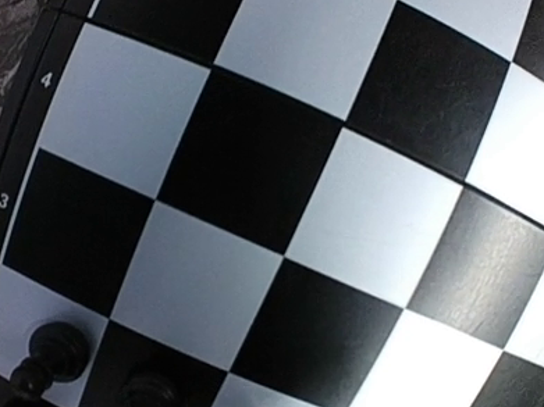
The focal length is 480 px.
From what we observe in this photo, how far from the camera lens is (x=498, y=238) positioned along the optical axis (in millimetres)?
107

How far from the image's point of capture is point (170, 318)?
10.8 centimetres

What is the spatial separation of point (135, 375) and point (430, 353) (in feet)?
0.239

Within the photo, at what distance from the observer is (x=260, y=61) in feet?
0.334

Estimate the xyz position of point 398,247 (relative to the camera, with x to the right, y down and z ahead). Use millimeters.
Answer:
(29, 10, 107)

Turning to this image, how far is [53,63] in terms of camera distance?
0.331 feet

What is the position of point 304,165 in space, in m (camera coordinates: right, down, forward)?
(0.007, -0.008, 0.104)

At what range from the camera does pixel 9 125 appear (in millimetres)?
102

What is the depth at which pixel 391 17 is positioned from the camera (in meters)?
0.101

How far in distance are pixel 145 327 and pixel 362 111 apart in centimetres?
7.1

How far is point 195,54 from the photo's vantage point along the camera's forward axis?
0.101 meters

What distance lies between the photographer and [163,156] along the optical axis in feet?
0.341

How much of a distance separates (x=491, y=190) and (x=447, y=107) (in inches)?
0.88

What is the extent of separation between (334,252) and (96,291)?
0.186 ft

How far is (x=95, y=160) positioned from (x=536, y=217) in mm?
107

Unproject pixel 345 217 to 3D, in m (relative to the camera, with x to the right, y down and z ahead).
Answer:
(0.016, 0.003, 0.106)

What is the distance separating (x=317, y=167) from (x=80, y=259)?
0.059m

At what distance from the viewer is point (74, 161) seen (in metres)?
0.104
